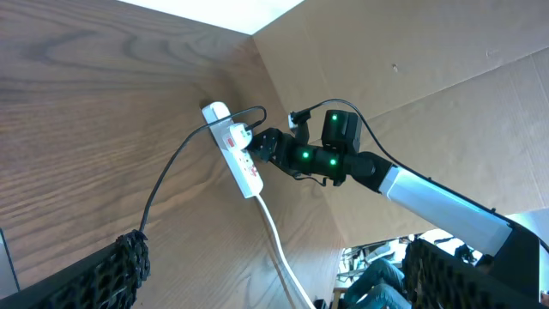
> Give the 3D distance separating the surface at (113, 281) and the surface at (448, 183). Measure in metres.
0.926 meters
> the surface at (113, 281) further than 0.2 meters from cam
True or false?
False
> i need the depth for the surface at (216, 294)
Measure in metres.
0.428 meters
